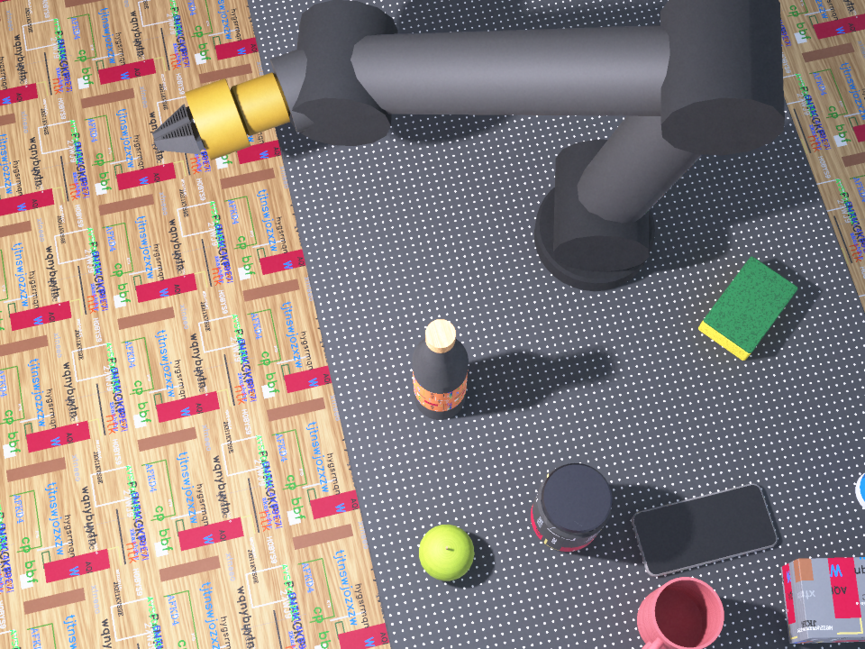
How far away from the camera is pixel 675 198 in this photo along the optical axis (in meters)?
1.50

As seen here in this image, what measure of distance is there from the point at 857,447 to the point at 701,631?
284 mm

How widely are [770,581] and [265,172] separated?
1.26m

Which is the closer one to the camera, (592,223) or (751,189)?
(592,223)

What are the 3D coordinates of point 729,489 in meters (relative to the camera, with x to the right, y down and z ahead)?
(0.337, 0.187, 1.383)

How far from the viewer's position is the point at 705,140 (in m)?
1.11

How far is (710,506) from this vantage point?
4.512ft

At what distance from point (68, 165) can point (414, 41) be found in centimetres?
121.1

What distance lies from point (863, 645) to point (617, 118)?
0.69m

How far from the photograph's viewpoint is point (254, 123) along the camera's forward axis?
1.30 metres

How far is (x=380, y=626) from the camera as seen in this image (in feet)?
6.54

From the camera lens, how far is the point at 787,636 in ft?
4.39

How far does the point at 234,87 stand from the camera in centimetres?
129.9

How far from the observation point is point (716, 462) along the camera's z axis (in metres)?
1.40

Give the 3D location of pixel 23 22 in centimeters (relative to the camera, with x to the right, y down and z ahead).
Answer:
(-79.0, -58.5, 235.8)

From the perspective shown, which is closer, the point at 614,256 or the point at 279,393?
the point at 614,256
